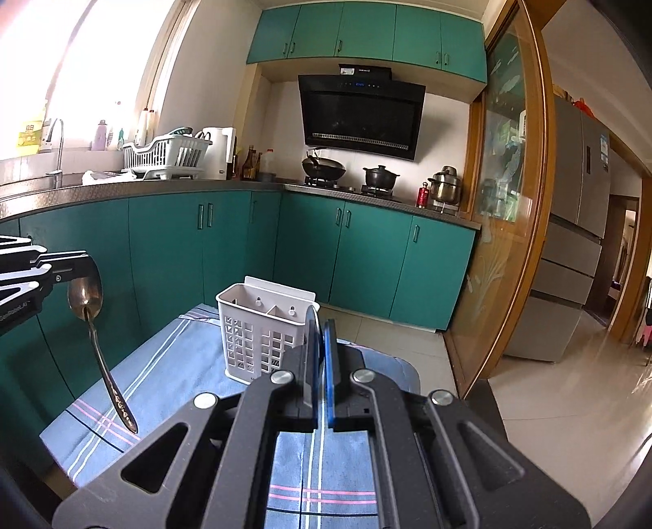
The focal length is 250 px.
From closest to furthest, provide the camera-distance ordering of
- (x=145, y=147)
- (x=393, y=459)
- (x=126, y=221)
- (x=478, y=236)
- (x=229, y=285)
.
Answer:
(x=393, y=459), (x=126, y=221), (x=145, y=147), (x=229, y=285), (x=478, y=236)

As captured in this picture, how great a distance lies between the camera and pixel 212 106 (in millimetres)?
1333

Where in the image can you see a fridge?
(578,227)

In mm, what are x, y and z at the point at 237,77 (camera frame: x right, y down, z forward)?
(-643, -1419, 1434)

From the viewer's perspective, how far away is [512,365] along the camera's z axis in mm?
1205

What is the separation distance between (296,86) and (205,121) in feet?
3.13

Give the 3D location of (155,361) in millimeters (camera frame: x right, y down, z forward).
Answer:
(-312, 182, 367)

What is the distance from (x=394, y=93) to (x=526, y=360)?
2072mm

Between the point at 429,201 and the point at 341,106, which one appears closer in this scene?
the point at 341,106

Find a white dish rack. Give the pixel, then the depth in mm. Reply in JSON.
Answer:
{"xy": [167, 156], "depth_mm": 735}

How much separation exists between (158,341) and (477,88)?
2148 mm

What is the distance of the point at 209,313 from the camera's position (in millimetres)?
558

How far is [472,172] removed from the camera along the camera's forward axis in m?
1.58

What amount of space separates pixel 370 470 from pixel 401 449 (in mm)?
312

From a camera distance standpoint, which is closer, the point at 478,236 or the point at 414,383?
the point at 414,383

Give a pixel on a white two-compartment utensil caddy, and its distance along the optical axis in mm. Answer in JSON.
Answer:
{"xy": [261, 329], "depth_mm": 335}

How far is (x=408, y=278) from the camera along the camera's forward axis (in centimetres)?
150.3

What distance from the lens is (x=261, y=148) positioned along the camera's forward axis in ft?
6.56

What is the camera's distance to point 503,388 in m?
1.01

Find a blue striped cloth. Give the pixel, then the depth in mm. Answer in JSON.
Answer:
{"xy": [171, 366], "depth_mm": 370}

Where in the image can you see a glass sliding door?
[501,211]

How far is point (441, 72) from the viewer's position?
1.16 m

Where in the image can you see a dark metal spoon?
(102, 357)
